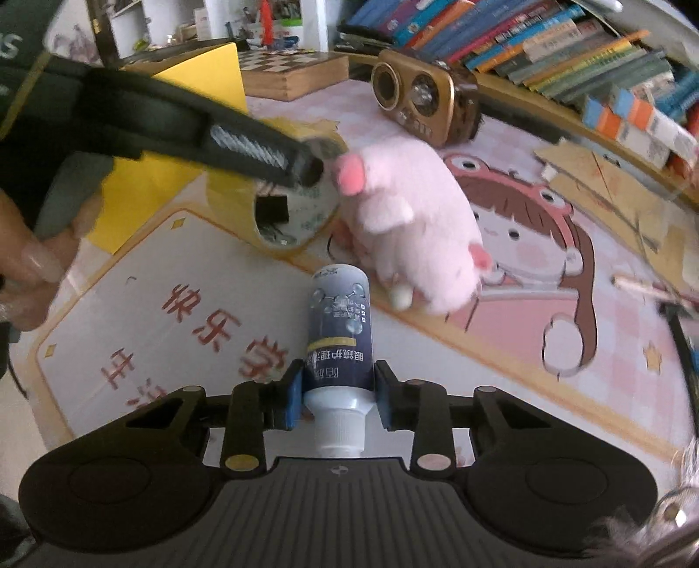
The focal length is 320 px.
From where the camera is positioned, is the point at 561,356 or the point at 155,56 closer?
the point at 561,356

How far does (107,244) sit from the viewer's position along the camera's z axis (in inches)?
8.83

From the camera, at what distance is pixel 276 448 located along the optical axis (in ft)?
0.480

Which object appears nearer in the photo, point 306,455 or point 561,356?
point 306,455

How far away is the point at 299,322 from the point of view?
0.623 feet

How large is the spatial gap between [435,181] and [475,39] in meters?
0.422

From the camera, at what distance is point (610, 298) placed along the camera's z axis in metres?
0.187

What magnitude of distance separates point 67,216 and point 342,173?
125 mm

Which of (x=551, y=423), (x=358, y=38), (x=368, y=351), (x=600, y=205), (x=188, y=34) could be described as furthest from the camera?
(x=188, y=34)

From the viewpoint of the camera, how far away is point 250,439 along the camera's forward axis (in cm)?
6.3

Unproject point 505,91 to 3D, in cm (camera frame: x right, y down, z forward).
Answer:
(24.3, -28.9, 36.1)

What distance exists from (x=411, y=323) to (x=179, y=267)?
0.166 meters

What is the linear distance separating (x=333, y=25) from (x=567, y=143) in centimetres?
43.6

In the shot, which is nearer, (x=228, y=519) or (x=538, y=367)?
(x=228, y=519)

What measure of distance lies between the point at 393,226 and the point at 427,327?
64mm

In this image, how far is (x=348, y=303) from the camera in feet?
0.474

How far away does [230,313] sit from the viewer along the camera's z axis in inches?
7.68

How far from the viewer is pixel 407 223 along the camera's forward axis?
0.158m

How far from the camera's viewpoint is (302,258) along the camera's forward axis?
0.719 feet

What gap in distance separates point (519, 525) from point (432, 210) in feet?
0.474

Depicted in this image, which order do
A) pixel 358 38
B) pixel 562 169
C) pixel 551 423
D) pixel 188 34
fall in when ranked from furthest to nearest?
pixel 188 34 > pixel 358 38 > pixel 562 169 > pixel 551 423

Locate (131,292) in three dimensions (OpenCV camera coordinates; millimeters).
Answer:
(-152, 1, 209)

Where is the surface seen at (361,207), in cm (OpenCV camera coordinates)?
(1.3, -4.4, 16.6)
